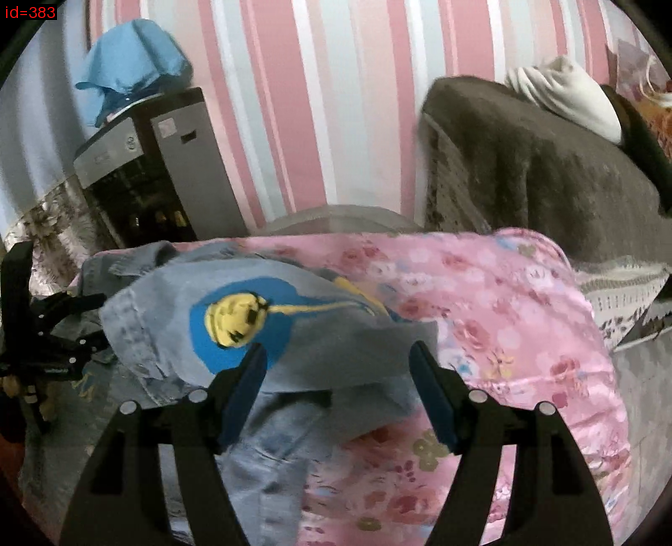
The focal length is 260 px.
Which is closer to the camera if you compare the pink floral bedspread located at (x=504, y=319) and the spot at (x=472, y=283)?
pink floral bedspread located at (x=504, y=319)
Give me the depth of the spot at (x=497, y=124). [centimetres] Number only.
25.4
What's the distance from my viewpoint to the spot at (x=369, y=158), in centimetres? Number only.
69.7
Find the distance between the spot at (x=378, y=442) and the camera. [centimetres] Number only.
15.3
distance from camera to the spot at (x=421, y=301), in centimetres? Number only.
24.2
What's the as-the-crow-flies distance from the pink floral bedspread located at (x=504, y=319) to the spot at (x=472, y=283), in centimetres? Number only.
5.4
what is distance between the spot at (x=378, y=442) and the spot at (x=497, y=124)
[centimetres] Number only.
38.5
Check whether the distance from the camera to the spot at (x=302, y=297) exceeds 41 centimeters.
Nope
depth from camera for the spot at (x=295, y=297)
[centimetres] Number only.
17.2
